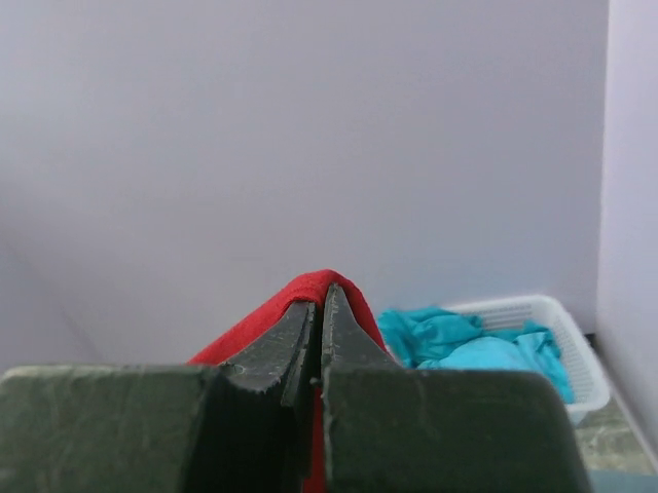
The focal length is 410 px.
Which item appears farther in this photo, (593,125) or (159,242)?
(159,242)

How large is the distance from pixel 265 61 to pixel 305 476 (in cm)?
63.5

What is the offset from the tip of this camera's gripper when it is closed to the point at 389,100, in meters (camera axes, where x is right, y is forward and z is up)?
(0.085, 0.475, 0.242)

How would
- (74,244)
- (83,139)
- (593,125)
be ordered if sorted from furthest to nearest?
1. (74,244)
2. (83,139)
3. (593,125)

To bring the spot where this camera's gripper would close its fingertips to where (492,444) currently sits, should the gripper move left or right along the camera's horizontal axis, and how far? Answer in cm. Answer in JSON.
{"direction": "right", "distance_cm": 1.7}

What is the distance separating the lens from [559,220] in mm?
696

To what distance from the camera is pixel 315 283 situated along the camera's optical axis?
141 mm

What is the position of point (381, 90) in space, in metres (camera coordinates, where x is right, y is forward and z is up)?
(0.068, 0.618, 0.236)

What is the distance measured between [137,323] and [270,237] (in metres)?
0.448

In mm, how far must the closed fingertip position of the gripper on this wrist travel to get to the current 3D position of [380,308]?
721

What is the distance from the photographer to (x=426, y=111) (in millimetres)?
627

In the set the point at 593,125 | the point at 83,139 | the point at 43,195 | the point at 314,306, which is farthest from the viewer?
the point at 43,195

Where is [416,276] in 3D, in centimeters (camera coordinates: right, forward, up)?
(15.7, 80.0, -6.4)

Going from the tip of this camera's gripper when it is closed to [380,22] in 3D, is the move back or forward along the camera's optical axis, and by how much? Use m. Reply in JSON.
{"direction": "forward", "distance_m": 0.415}

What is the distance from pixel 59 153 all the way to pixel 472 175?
0.754 m

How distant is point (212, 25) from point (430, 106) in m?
0.349

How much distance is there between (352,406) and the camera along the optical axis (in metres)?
0.032

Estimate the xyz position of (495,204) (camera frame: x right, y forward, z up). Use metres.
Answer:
(0.273, 0.698, 0.069)

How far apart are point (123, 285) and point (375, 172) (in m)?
0.632

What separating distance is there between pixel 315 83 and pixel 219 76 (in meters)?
0.154

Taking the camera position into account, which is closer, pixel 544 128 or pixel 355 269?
pixel 544 128

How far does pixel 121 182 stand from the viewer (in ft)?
2.517

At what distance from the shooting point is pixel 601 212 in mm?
675

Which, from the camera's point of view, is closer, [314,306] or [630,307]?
[314,306]

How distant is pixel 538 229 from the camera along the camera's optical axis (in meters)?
0.712

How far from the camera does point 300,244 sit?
2.606ft

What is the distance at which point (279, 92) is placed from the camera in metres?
0.639
